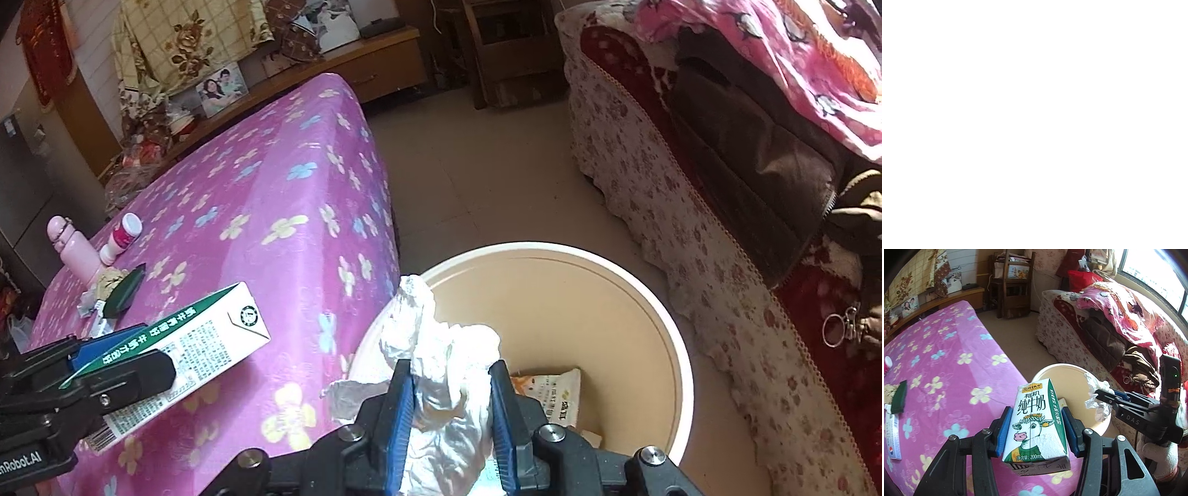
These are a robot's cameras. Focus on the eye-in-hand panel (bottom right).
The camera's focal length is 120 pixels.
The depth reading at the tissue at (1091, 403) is 194 mm.
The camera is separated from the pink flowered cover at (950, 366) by 206 mm.
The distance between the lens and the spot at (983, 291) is 938 mm.
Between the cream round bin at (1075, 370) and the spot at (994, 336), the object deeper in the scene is the spot at (994, 336).
